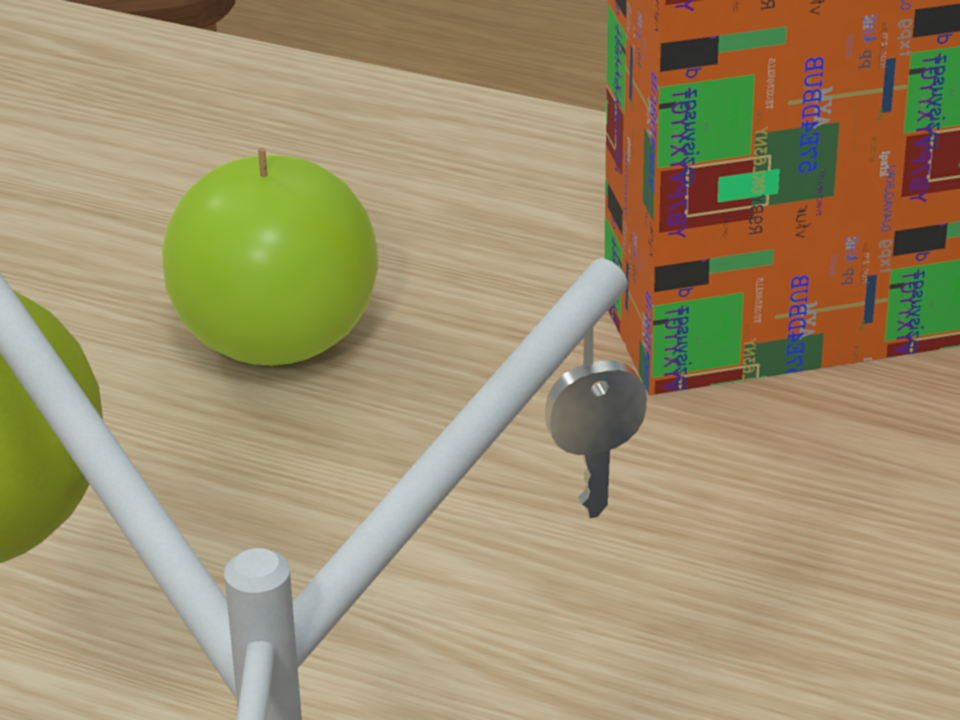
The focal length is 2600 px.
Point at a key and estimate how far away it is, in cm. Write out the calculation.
Location: (595, 420)
Edge pixels: (565, 451), (644, 415)
Span in pixels = √((644 - 565)² + (451 - 415)²) = 87 px
Actual span ≈ 1.9 cm
Depth = focal length × actual span / span in pixels = 2600 × 1.9 / 87 = 56.8 cm
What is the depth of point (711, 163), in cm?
83.8
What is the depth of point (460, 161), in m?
1.01
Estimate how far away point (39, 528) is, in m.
0.58
